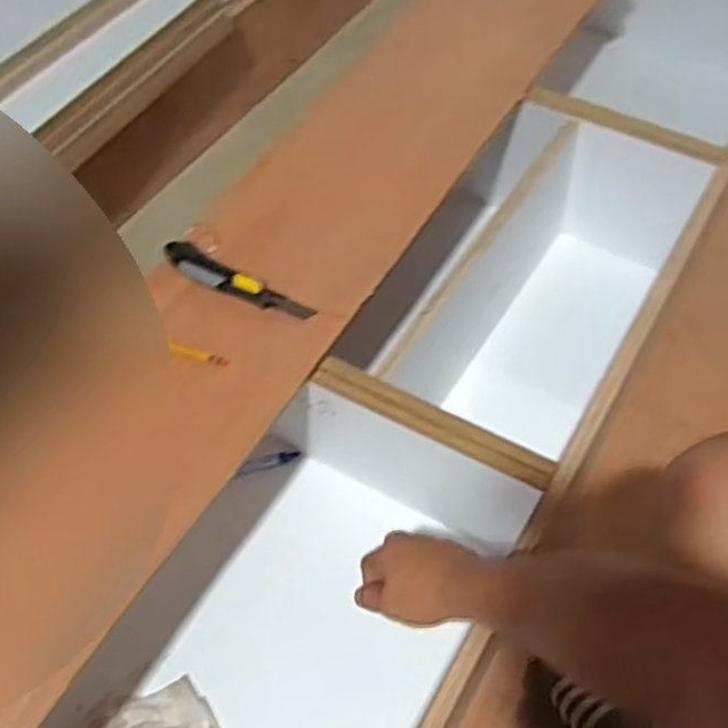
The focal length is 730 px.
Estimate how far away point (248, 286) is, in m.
0.790
